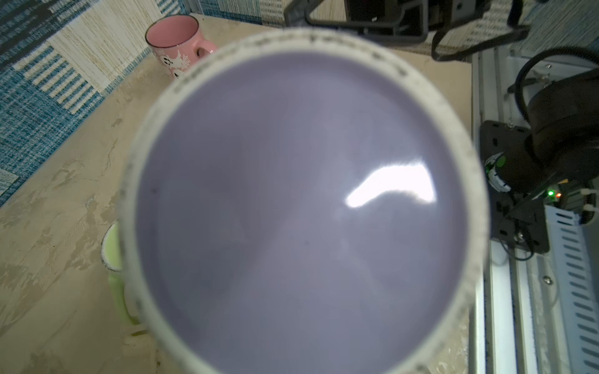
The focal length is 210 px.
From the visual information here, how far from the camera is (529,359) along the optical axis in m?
0.228

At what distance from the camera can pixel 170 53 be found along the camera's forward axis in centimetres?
32.5

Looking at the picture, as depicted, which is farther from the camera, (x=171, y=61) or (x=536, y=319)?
(x=171, y=61)

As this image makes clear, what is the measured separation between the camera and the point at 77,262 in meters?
0.303

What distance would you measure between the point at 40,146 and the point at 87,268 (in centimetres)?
28.6

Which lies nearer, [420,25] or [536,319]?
[420,25]

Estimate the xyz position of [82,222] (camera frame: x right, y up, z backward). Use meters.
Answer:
(-0.322, -0.063, -0.330)

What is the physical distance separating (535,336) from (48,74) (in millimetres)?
818

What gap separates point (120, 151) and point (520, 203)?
0.632 meters

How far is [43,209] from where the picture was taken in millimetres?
344

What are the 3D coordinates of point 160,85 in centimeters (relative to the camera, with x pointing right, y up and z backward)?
(-27.8, 19.3, -45.9)

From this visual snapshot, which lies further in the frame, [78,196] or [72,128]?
[72,128]

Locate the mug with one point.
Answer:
(301, 207)

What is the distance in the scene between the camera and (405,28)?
0.402 feet

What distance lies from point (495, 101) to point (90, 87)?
2.667ft

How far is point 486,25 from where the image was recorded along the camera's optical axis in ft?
1.389

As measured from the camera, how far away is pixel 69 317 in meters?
0.273

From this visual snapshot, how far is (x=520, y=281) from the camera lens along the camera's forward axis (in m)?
0.259
